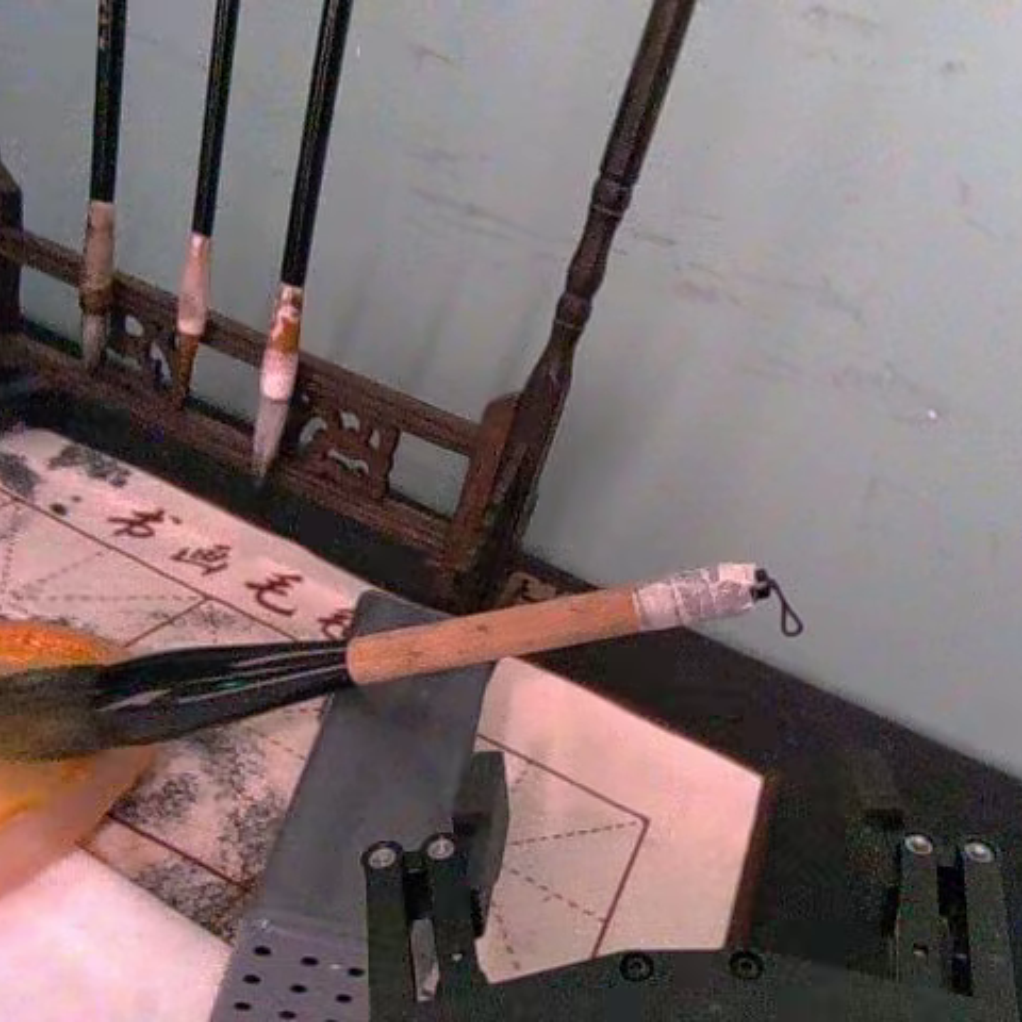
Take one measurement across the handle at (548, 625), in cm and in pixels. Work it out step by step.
Real size ≈ 11.4 cm
Opposite edges: (347, 666), (758, 583)
Apparent size = sqrt((758 - 347)^2 + (666 - 583)^2) = 419 px
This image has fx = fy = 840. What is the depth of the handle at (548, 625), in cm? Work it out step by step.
Depth = focal length * real size / apparent size = 840 * 11.4 / 419 = 22.9 cm
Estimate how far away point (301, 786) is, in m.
0.212
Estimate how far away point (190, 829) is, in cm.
25.6
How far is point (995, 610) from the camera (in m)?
0.409
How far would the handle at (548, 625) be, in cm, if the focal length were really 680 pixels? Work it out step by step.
Depth = focal length * real size / apparent size = 680 * 11.4 / 419 = 18.5 cm
